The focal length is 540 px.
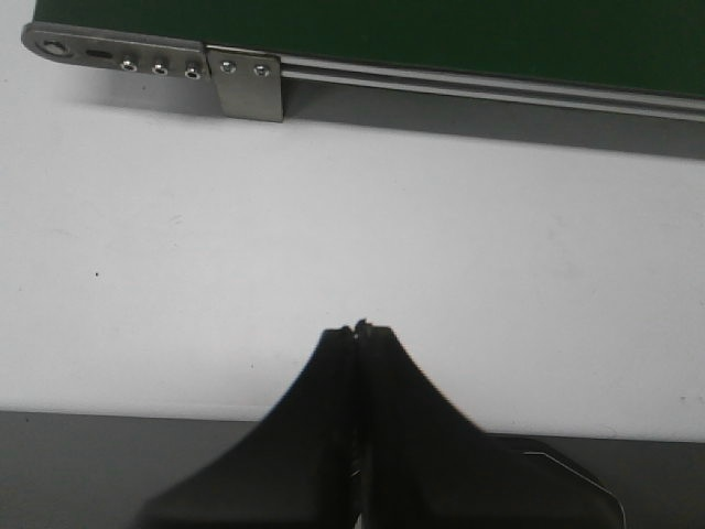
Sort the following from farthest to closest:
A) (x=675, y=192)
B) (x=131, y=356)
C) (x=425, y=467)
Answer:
1. (x=675, y=192)
2. (x=131, y=356)
3. (x=425, y=467)

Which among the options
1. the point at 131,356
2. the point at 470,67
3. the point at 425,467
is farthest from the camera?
the point at 131,356

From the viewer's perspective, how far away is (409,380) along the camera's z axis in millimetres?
93

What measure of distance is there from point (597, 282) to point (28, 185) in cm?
32.4

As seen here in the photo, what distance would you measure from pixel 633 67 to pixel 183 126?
241mm

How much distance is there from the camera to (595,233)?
1.063 ft

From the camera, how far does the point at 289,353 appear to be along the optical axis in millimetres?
291

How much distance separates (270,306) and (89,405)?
0.10m

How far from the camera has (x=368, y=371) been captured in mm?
102

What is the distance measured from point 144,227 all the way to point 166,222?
0.01 meters

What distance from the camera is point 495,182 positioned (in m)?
0.32

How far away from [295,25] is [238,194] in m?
0.10

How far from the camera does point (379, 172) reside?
1.044ft

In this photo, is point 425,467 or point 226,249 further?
point 226,249

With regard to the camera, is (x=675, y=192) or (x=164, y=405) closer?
(x=164, y=405)

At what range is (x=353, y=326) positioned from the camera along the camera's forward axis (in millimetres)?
298

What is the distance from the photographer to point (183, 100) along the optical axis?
315 millimetres

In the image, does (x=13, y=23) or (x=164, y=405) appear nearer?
(x=164, y=405)

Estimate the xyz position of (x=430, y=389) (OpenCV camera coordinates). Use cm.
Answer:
(1.3, 2.5, 9.0)

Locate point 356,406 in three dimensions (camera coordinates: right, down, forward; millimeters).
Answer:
(1, 33, 108)

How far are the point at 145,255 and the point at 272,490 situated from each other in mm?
256

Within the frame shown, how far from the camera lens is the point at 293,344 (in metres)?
0.29

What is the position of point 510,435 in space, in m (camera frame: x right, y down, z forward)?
(0.085, 0.106, 0.294)
